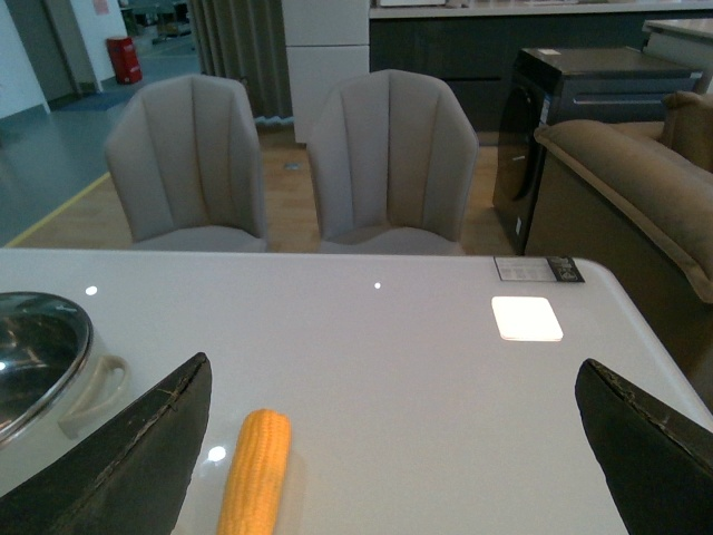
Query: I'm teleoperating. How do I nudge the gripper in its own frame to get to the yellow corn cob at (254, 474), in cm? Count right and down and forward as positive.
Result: -9.8, 27.8, 17.1
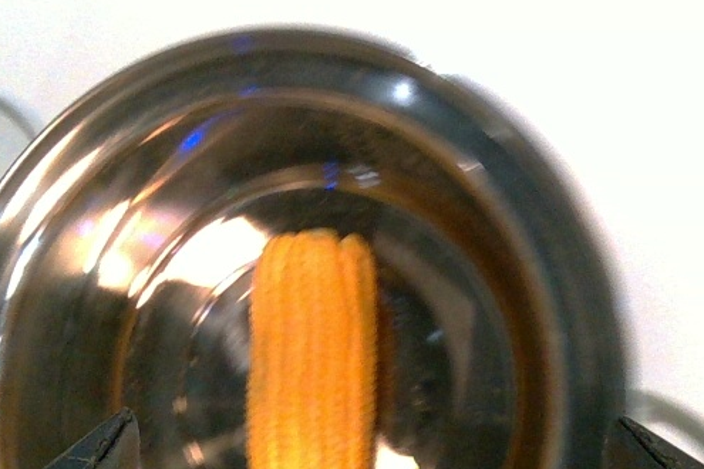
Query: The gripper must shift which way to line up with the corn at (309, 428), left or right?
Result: left
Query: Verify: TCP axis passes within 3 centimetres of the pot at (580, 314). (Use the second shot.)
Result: No
